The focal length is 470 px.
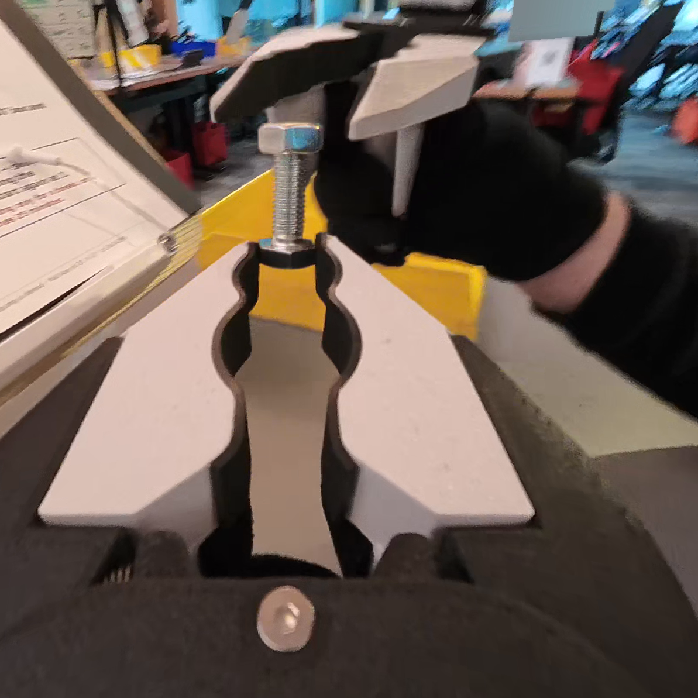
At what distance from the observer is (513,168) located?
0.782 ft

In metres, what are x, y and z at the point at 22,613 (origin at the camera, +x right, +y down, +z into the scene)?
(-0.037, 0.029, 0.053)

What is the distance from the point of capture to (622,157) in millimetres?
3780

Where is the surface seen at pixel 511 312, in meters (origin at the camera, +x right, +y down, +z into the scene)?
(0.173, -0.047, 0.545)

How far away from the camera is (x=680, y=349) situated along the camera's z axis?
0.989 ft

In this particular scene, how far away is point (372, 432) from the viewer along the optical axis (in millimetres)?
78

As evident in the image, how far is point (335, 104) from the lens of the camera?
195 mm

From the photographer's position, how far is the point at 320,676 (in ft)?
0.162

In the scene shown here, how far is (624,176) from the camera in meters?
3.411

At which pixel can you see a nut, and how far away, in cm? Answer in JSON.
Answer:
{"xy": [287, 251], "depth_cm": 13.1}

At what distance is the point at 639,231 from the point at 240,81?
0.807 feet

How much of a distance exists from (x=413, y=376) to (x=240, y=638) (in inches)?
1.96

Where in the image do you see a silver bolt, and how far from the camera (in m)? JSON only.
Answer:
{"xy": [290, 192], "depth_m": 0.128}

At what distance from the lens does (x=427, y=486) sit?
0.234 ft
